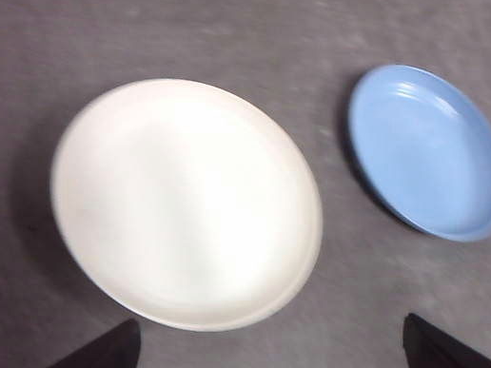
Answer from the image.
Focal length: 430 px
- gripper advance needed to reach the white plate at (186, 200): 22.6 centimetres
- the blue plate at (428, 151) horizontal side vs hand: right
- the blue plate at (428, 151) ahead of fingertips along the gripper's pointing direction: 37.7 centimetres
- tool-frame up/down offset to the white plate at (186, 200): down by 3.1 centimetres
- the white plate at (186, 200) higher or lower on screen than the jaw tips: higher
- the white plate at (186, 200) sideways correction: left by 7.1 centimetres
